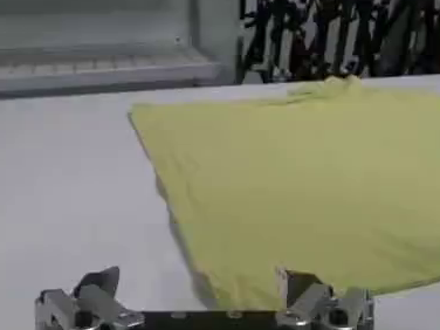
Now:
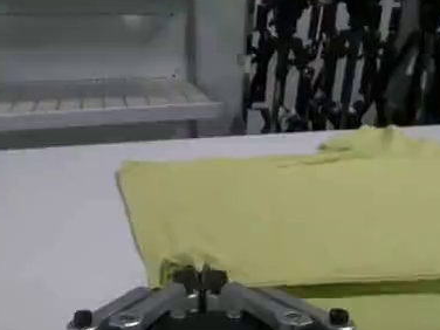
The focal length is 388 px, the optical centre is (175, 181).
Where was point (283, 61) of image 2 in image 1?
[279, 24]
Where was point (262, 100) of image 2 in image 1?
[261, 61]
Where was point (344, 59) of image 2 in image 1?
[337, 21]
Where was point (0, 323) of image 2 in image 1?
[57, 188]
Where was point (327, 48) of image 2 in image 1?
[320, 11]
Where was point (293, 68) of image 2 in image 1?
[286, 31]
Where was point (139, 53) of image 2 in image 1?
[146, 18]
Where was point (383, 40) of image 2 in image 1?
[376, 3]
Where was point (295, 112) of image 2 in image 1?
[289, 73]
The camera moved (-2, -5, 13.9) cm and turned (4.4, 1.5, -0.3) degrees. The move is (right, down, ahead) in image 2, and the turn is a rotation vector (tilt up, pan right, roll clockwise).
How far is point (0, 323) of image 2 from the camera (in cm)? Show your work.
Match in image 1: (57, 188)
Lens distortion: small
Without the rotation = (57, 188) rotated by (-4.4, -1.5, 0.3) degrees = (45, 217)
Parallax in y = 217 − 323 = -106 px
Pixels from centre = 217 − 181 = 36 px
Depth = (focal length × move down − pixels from centre × move ahead) ÷ parallax = (388 × (-5) − 36 × 13.9) ÷ (-106) = (-1940 − 500.4) ÷ (-106) = -2440.4 ÷ (-106) = 23.0 cm
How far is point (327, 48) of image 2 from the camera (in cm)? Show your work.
Match in image 1: (320, 11)
Lens distortion: small
Without the rotation = (320, 11) rotated by (-4.4, -1.5, 0.3) degrees = (305, 47)
Parallax in x = 305 − 327 = -22 px
Pixels from centre = 305 − 175 = 130 px
Depth = (focal length × move right − pixels from centre × move ahead) ÷ parallax = (388 × (-2) − 130 × 13.9) ÷ (-22) = (-776 − 1807) ÷ (-22) = -2583 ÷ (-22) = 117.4 cm
